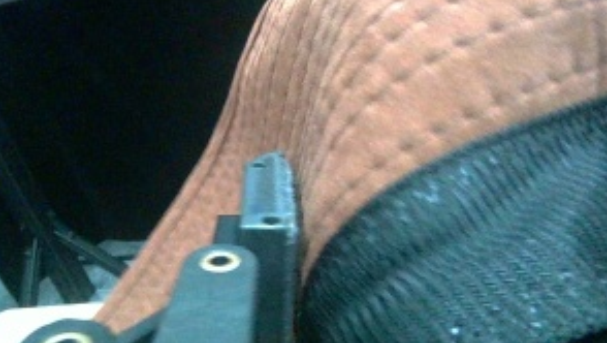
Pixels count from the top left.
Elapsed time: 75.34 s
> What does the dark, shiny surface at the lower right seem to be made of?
Woven mesh fabric
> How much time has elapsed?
75.34 s
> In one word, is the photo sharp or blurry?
Blurry
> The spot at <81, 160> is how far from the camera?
141.9 cm
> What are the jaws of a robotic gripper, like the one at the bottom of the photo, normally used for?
They are used for grasping and holding objects.
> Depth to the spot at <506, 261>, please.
6.6 cm
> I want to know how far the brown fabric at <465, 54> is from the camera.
8.0 cm
